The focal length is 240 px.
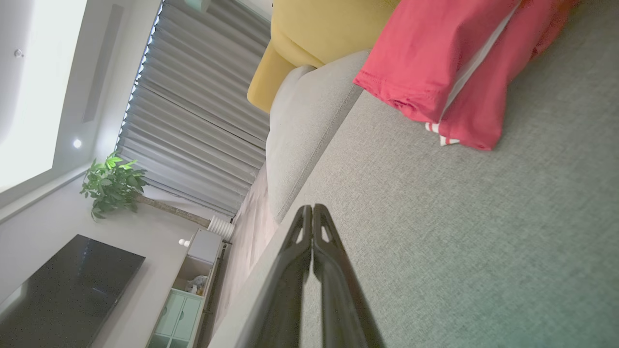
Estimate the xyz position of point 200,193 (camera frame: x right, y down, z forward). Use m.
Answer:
(-1.852, -0.004, 4.020)

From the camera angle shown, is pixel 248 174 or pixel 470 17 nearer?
pixel 470 17

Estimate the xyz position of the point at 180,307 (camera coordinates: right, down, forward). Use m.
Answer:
(-1.185, 1.044, 2.154)

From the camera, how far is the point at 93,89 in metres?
2.830

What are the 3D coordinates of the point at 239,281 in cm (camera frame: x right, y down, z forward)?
(-63.0, 78.1, 211.4)

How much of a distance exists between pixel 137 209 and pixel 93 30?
2140 mm

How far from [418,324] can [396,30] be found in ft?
0.795

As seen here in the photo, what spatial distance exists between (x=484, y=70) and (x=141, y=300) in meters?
3.024

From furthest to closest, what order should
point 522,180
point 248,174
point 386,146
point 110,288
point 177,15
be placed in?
point 248,174 → point 177,15 → point 110,288 → point 386,146 → point 522,180

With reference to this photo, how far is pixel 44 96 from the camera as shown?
2213 millimetres

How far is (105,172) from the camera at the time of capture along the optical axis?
2.951m

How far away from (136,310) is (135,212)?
1.494 meters

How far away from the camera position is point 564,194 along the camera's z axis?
0.344ft

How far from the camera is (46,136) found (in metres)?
2.434

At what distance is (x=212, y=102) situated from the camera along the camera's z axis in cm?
343.3

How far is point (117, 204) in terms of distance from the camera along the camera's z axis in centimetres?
304.0

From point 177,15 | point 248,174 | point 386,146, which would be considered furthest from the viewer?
point 248,174

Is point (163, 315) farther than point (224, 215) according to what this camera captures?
No

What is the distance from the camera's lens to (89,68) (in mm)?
2607

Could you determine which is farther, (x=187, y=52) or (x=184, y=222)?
(x=184, y=222)

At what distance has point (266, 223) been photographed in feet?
6.975

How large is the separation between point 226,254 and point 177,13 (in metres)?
3.177

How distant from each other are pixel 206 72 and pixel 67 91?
5.102ft
